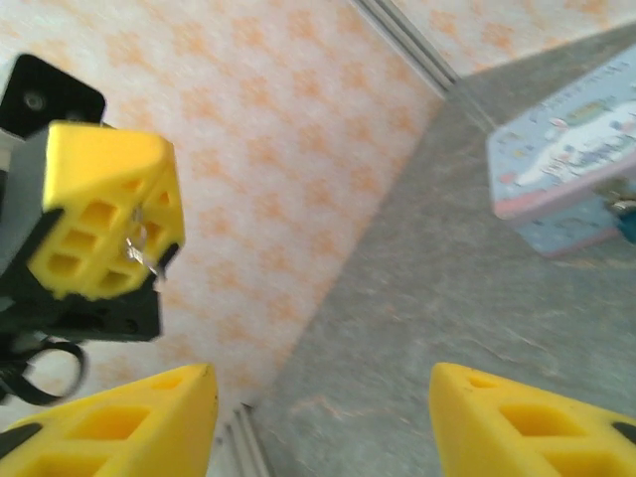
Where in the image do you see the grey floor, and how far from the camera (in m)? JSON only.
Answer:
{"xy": [426, 288], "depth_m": 0.483}

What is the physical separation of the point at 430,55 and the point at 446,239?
412 mm

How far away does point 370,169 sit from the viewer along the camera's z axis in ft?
2.433

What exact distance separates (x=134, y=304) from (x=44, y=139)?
7.9 cm

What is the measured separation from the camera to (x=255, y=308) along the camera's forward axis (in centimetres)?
69.0

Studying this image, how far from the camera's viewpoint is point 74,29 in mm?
536

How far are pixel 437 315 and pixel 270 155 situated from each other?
38.6cm

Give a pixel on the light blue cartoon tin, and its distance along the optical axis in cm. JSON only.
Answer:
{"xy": [565, 149], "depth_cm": 32.8}

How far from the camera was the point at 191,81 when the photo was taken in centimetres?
60.2

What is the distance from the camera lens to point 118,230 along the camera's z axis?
0.133 metres

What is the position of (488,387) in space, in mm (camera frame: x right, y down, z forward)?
(33, 30, 77)

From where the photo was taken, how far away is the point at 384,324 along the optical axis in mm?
511

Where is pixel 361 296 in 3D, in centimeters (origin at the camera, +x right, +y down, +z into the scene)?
(5.9, 9.3, 58.8)

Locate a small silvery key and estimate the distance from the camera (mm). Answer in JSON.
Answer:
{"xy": [139, 252], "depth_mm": 143}

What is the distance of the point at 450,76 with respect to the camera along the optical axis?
0.745 m

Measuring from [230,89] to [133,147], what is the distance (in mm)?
545

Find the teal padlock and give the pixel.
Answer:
[627,221]

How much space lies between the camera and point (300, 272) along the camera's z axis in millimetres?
714

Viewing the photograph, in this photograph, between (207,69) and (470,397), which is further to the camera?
(207,69)

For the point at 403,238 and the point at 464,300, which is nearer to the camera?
the point at 464,300

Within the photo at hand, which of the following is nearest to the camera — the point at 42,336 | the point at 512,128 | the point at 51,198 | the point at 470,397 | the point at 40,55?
the point at 470,397
